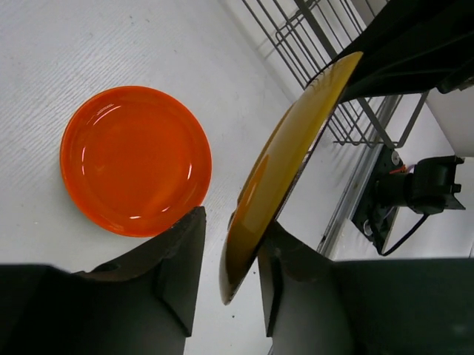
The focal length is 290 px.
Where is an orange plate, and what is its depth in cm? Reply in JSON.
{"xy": [135, 151], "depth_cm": 30.0}
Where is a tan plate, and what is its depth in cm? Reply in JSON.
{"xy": [280, 159], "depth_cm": 10.7}
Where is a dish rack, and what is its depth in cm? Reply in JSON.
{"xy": [298, 42], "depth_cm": 46.1}
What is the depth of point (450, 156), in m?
0.44
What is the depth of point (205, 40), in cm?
36.9
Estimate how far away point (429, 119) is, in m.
0.69
